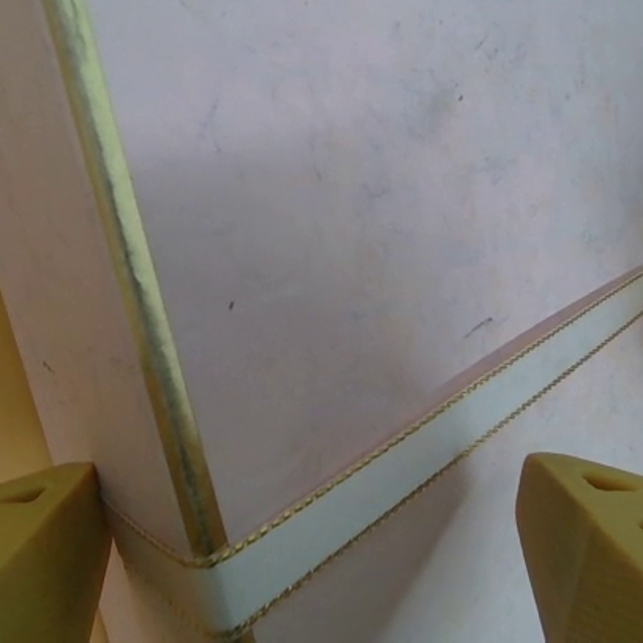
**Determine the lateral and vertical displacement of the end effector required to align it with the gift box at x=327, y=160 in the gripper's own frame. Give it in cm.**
0.2 to the right, then 4.8 up

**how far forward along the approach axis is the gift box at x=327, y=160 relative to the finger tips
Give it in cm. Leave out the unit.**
0.9

